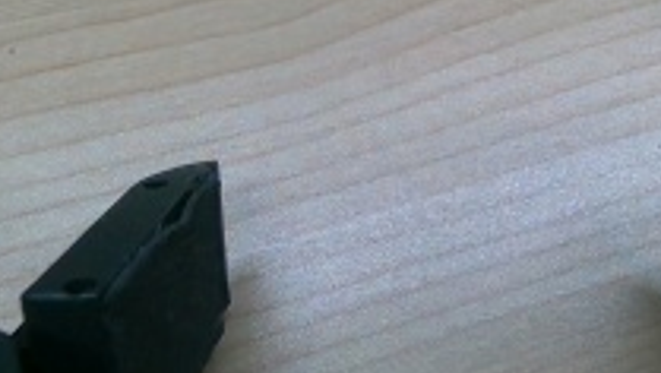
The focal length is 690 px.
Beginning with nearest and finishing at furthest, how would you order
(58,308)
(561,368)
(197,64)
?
(58,308), (561,368), (197,64)

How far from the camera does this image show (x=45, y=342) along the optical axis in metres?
0.064

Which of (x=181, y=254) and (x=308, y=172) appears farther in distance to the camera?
(x=308, y=172)

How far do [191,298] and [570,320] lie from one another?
0.058 metres

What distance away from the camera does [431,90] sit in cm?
12.5

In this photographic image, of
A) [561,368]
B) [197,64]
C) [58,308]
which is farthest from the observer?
[197,64]

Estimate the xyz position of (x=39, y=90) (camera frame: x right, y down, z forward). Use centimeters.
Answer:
(-5.3, -1.8, 13.1)

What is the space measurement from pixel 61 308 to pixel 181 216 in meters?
0.019

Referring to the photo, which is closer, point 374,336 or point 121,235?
point 121,235

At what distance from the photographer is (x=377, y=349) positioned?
0.342 ft

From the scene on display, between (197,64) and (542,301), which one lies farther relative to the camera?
(197,64)

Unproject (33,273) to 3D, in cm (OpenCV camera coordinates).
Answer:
(-4.7, 1.4, 11.4)

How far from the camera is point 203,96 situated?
128 millimetres

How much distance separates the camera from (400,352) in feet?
0.340

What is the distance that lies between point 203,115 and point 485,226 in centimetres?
5.4

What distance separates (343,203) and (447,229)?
18 millimetres

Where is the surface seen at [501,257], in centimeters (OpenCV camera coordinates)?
(2.8, 1.1, 10.9)

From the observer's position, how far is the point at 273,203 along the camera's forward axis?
0.383ft

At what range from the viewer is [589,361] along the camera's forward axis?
0.330 ft

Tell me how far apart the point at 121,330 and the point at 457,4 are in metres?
0.096

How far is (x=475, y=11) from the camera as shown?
13.3cm

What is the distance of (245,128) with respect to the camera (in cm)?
12.4
